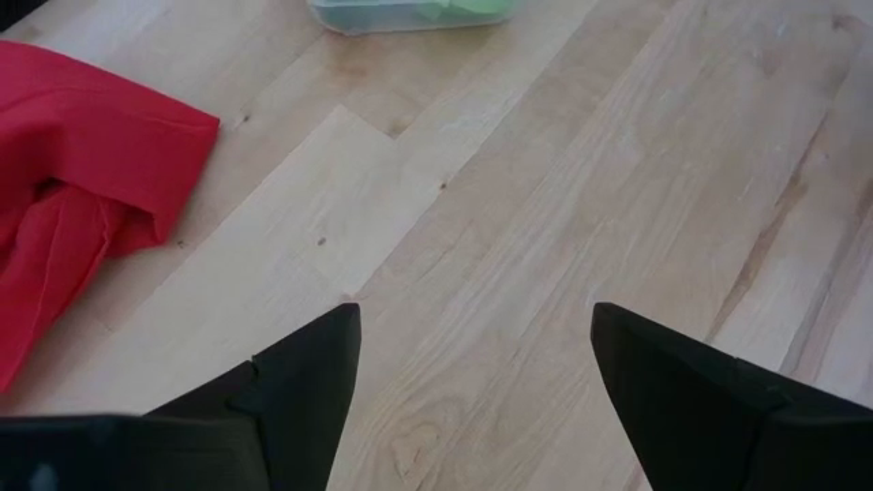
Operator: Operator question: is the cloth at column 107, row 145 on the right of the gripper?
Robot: No
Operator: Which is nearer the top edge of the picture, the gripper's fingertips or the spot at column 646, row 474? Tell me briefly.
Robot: The gripper's fingertips are closer to the top edge than the spot at column 646, row 474.
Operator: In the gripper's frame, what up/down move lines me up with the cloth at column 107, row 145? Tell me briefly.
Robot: The gripper should go 2.8 centimeters up.
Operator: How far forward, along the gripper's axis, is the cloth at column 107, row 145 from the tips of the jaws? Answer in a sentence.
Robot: Measured along the approach axis, the fingertips are short of the cloth at column 107, row 145 by 14.2 centimeters.
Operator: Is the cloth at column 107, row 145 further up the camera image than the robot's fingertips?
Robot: Yes.
